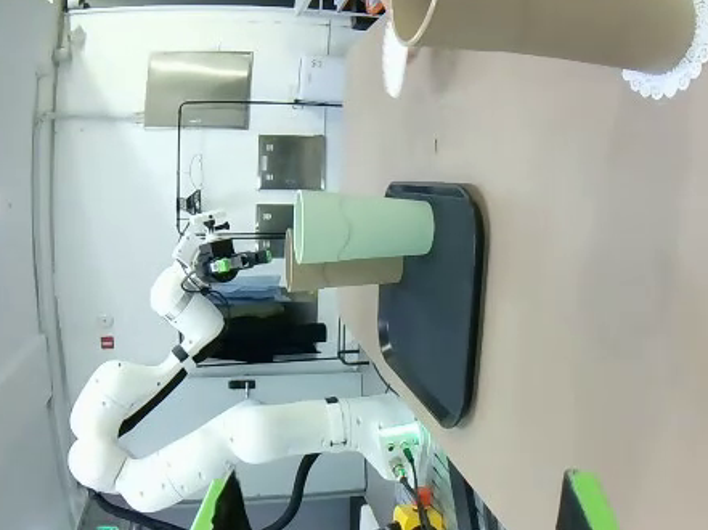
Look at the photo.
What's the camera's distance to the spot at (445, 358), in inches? 25.3 inches, roughly.
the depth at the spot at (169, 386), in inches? About 47.9 inches.
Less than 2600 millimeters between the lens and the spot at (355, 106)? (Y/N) Y
